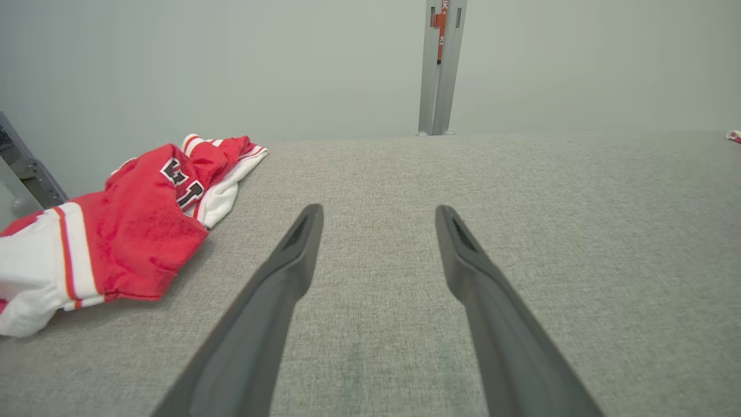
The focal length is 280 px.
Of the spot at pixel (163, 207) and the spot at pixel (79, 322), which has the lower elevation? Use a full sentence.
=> Of the spot at pixel (163, 207) and the spot at pixel (79, 322), the spot at pixel (79, 322) is lower.
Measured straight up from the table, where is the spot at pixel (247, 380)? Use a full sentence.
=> Measured up from the table, the spot at pixel (247, 380) is at 95 millimeters.
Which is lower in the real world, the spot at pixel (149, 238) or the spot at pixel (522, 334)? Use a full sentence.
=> Of the spot at pixel (149, 238) and the spot at pixel (522, 334), the spot at pixel (149, 238) is lower.
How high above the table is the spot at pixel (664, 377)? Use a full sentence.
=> Measured up from the table, the spot at pixel (664, 377) is at 0 millimeters.
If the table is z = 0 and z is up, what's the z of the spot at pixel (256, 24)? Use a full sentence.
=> Measured up from the table, the spot at pixel (256, 24) is at 96 millimeters.
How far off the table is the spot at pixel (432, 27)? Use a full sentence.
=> Relative to the table, the height of the spot at pixel (432, 27) is 72 millimeters.
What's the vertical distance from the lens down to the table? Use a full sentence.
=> The lens's height over the table is 157 millimeters.
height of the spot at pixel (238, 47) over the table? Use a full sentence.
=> Measured up from the table, the spot at pixel (238, 47) is at 57 millimeters.
